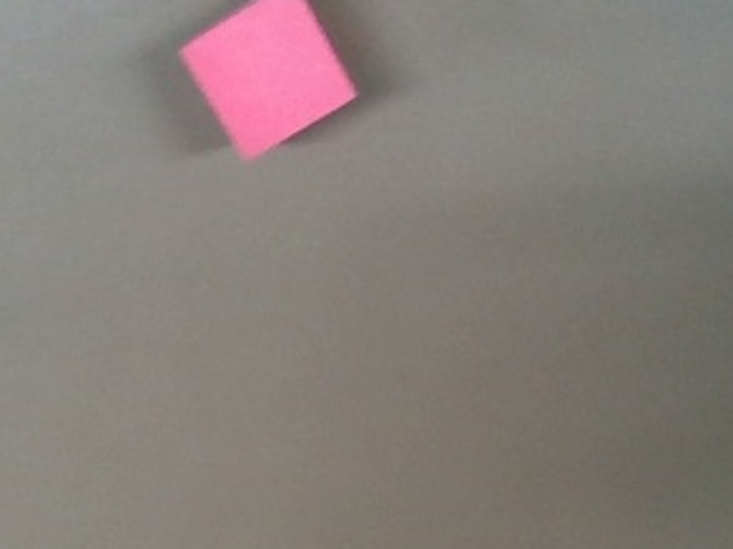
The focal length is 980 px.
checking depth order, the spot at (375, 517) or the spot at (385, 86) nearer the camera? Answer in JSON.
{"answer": "spot at (385, 86)"}
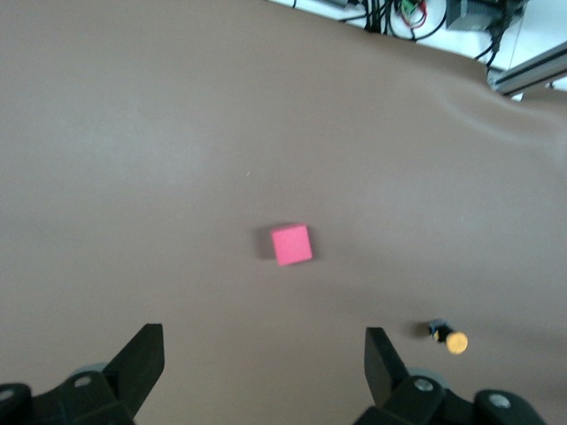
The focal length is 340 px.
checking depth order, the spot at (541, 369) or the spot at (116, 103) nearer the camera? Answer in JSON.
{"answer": "spot at (116, 103)"}
